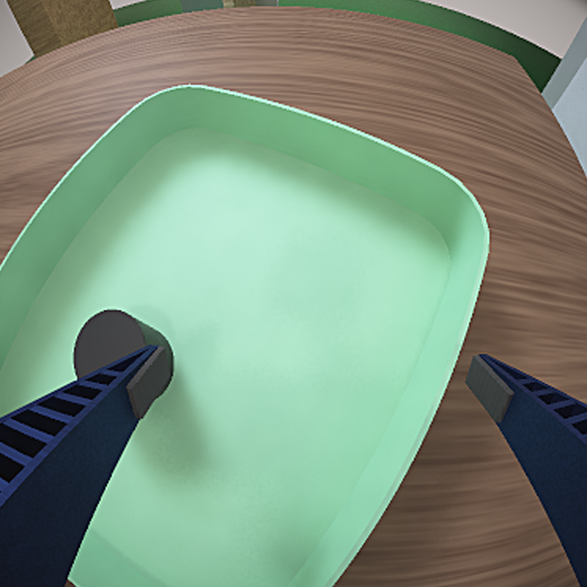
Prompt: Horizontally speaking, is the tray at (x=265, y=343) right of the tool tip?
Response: Nope

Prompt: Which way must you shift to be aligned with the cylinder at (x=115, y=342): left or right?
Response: left

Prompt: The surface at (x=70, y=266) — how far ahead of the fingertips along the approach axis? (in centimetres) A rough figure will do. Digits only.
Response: 9

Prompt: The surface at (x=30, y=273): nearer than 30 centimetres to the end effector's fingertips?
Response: Yep

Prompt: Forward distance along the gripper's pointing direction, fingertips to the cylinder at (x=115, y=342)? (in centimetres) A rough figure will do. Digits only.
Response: 3

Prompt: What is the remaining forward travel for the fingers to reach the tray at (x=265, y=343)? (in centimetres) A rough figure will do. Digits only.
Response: 6

